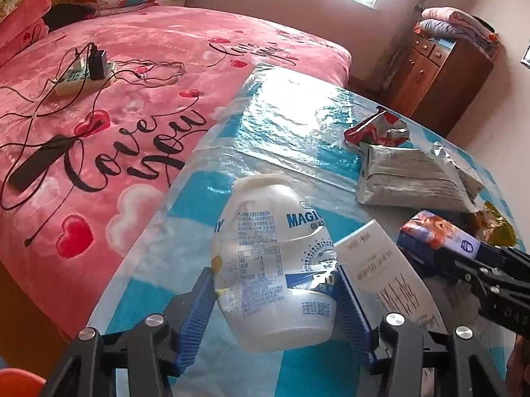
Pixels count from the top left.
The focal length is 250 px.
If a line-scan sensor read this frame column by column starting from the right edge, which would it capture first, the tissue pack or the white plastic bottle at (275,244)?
the tissue pack

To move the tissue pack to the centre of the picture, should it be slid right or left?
left

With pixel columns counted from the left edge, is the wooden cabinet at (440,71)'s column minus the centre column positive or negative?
positive

